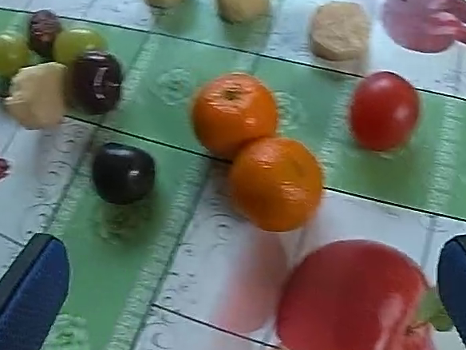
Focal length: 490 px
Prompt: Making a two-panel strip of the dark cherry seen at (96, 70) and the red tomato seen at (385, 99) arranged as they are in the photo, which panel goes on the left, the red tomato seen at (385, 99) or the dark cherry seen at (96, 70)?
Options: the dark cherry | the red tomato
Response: the dark cherry

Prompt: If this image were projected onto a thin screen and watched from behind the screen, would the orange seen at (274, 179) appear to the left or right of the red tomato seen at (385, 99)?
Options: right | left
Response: right

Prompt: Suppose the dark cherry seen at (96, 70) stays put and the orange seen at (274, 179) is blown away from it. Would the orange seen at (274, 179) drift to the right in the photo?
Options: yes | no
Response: yes

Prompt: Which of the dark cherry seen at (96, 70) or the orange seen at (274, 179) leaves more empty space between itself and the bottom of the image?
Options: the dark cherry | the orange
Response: the dark cherry

